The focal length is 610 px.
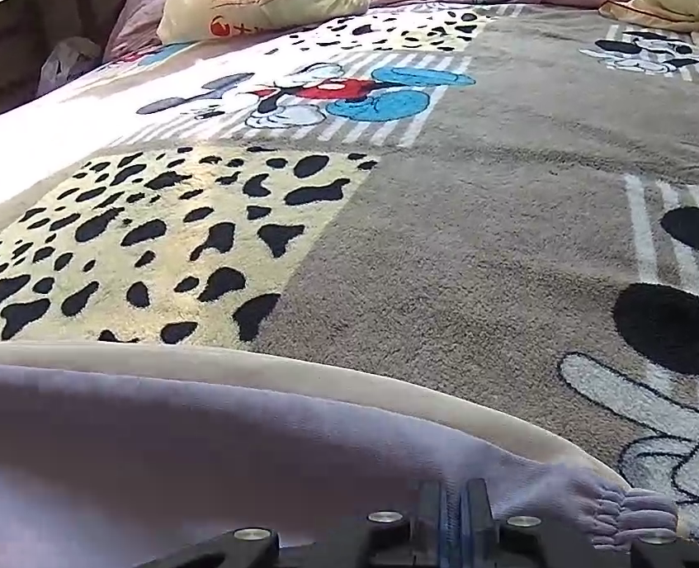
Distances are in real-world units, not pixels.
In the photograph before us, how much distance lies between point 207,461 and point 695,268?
26.5cm

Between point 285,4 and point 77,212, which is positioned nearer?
point 77,212

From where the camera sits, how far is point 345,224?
14.48 inches

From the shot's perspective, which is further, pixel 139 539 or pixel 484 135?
pixel 484 135

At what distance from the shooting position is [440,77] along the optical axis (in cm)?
61.6

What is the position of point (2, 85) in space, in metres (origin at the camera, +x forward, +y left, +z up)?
(1.828, 1.233, 0.709)

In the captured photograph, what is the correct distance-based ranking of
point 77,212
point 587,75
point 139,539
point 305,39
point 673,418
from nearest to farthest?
point 139,539 → point 673,418 → point 77,212 → point 587,75 → point 305,39

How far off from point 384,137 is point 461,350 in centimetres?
26.0

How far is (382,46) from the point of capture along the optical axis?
30.15 inches

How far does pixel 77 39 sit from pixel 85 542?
1.940m

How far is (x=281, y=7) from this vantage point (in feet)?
2.987

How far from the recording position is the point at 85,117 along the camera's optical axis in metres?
0.719

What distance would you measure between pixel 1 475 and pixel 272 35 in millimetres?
870

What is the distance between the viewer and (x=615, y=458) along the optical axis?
206 millimetres

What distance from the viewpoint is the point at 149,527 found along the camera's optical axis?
165 mm

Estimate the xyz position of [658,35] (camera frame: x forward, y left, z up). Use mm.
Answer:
(756, -426, 372)

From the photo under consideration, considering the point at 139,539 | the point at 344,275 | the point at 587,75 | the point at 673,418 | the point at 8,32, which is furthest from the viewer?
the point at 8,32

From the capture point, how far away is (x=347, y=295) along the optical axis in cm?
31.1

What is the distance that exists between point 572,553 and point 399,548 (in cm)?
2.8

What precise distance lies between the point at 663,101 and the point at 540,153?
19.9 cm

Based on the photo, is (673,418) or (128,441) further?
(673,418)

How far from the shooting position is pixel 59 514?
16.7 cm

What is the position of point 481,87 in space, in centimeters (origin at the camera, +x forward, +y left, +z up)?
(57.5, -12.4, 19.6)
